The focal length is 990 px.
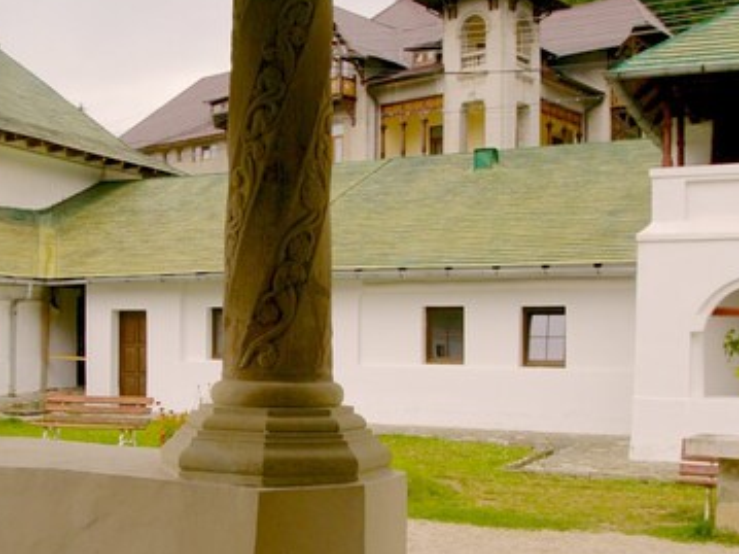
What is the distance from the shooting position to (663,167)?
1479 centimetres

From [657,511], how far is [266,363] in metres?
8.71

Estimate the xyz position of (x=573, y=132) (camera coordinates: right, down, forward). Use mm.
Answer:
(7187, -5016, 36555)

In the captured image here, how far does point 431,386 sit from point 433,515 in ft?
27.0

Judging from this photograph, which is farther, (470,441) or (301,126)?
(470,441)

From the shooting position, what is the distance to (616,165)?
65.3 feet

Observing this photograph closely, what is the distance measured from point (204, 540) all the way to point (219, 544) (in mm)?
43

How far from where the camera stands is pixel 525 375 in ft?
57.1

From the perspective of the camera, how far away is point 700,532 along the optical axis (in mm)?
9269

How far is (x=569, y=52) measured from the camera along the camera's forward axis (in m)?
36.7

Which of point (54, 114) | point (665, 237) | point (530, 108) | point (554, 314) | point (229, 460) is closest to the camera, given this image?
point (229, 460)

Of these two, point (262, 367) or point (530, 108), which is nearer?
point (262, 367)

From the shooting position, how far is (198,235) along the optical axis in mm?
20838

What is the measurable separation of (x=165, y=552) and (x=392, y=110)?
34.9 metres

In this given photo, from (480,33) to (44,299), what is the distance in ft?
56.5

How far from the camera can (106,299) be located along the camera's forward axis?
2101 centimetres

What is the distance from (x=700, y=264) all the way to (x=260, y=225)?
12585 mm

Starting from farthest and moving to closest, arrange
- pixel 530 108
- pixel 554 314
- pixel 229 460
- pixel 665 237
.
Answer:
pixel 530 108 → pixel 554 314 → pixel 665 237 → pixel 229 460

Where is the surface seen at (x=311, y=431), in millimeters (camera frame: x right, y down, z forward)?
(-150, 398, 2504)

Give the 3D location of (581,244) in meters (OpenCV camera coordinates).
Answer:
(3.60, -0.51, 17.41)

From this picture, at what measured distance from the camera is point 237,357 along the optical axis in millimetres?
2637

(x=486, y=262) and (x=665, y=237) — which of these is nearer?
(x=665, y=237)

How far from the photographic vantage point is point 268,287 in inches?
102
